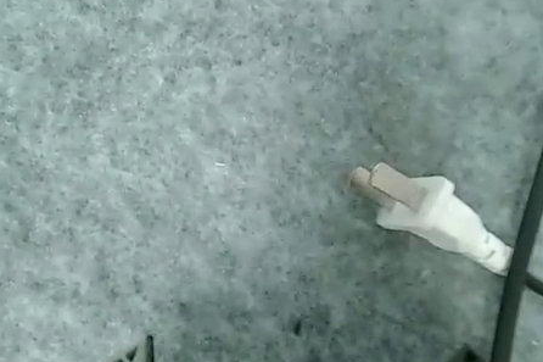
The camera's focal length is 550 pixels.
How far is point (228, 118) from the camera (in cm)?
15.8
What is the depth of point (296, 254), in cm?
15.6
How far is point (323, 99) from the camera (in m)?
0.16
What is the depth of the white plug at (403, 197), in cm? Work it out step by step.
Real size ≈ 4.1 cm
Opposite edges: (350, 176), (494, 235)
Apparent size = √((494 - 350)² + (235 - 176)²) = 156 px
Distance from the camera = focal length · real size / apparent size = 550 · 4.1 / 156 = 14.5 cm
